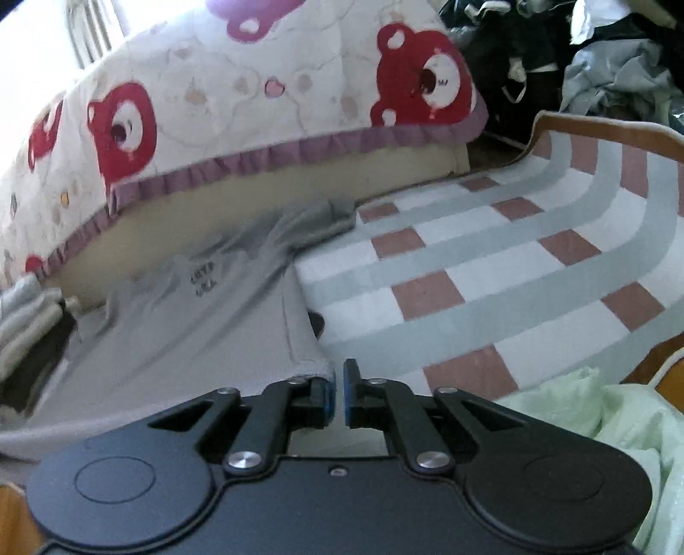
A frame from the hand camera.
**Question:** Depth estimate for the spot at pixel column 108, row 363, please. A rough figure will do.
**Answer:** Depth: 42 centimetres.

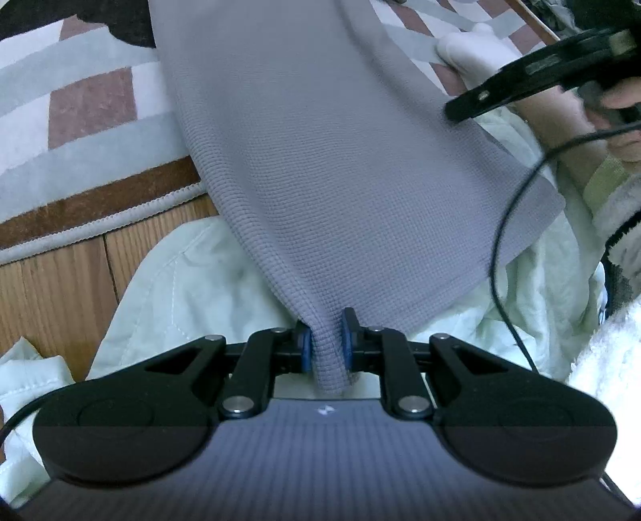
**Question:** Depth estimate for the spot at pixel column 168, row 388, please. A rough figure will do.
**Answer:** Depth: 6 centimetres.

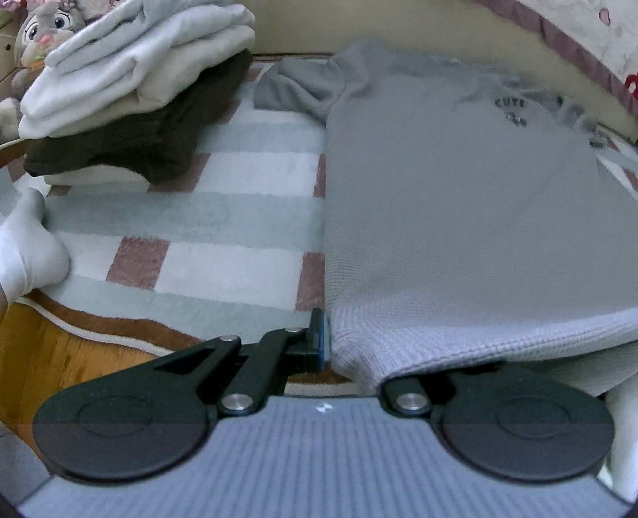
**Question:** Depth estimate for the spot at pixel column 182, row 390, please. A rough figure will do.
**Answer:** Depth: 6 centimetres.

